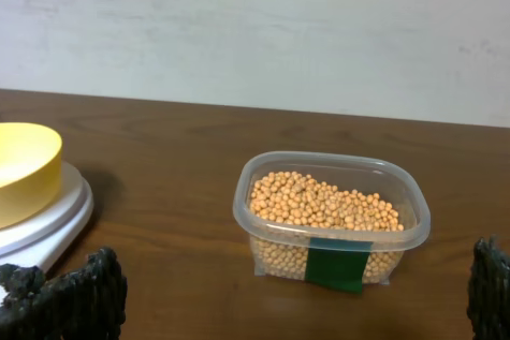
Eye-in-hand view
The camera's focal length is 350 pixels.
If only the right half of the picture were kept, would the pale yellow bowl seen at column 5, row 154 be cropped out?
yes
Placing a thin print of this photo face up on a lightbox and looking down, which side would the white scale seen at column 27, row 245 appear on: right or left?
left
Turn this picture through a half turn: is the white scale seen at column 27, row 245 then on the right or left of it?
right
